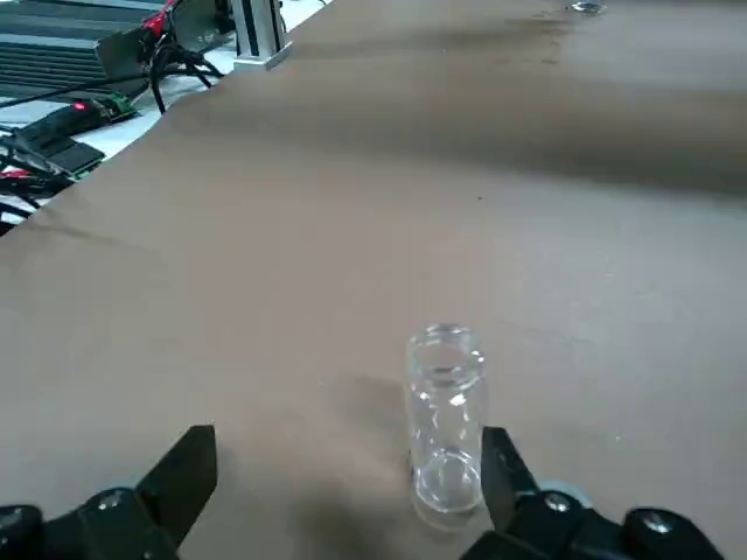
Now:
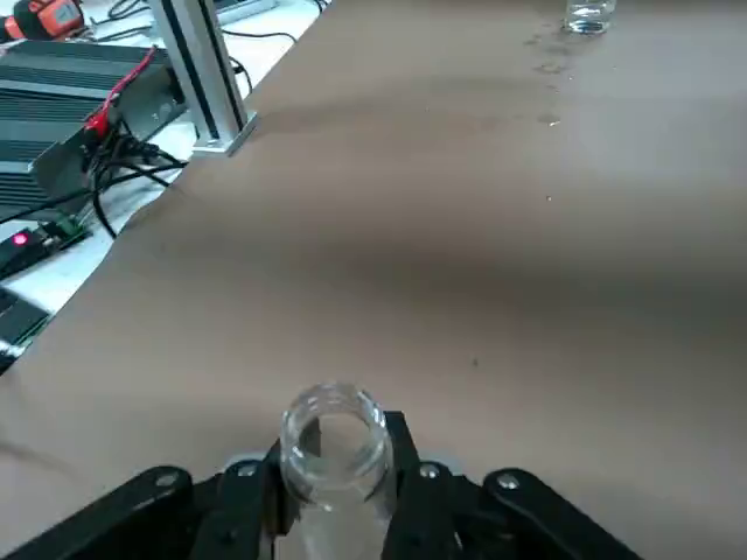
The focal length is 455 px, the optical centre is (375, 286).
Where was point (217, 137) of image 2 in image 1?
[257, 54]
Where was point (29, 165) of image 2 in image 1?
[95, 42]
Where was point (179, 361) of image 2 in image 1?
[222, 187]
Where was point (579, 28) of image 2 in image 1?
[581, 7]
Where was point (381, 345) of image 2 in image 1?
[400, 184]
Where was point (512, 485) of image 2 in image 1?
on the gripper
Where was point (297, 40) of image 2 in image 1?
[327, 4]
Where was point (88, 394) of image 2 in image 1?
[141, 203]
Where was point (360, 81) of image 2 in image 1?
[384, 31]
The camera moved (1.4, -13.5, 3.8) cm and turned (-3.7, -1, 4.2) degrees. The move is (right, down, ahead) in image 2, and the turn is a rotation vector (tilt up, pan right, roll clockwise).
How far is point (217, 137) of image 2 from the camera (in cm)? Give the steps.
Match in image 1: (257, 54)
Lens distortion: small
Corrected for the turn = (257, 54) rotated by (3.7, 1, -4.2) degrees = (243, 26)
Parallax in y = 26 − 137 = -111 px
Pixels from centre = 26 − 286 = -260 px
Depth = (focal length × move down − pixels from centre × move ahead) / parallax = (455 × (-13.5) − (-260) × 3.8) / (-111) = (-6142.5 − (-988)) / (-111) = -5154.5 / (-111) = 46.4 cm
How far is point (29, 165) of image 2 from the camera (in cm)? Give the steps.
Match in image 1: (95, 42)
Lens distortion: small
Corrected for the turn = (95, 42) rotated by (3.7, 1, -4.2) degrees = (77, 28)
Parallax in y = 28 − 165 = -137 px
Pixels from centre = 28 − 286 = -258 px
Depth = (focal length × move down − pixels from centre × move ahead) / parallax = (455 × (-13.5) − (-258) × 3.8) / (-137) = (-6142.5 − (-980.4)) / (-137) = -5162.1 / (-137) = 37.7 cm
